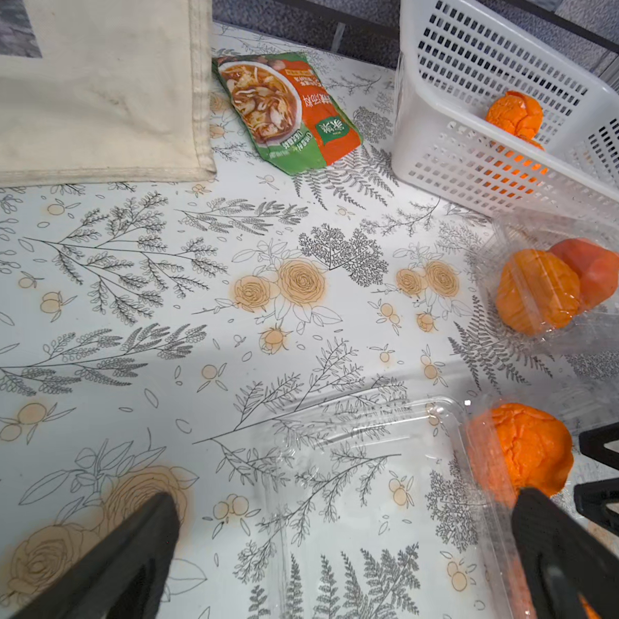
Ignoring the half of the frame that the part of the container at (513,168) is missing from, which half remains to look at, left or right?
right
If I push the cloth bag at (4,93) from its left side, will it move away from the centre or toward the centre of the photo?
toward the centre
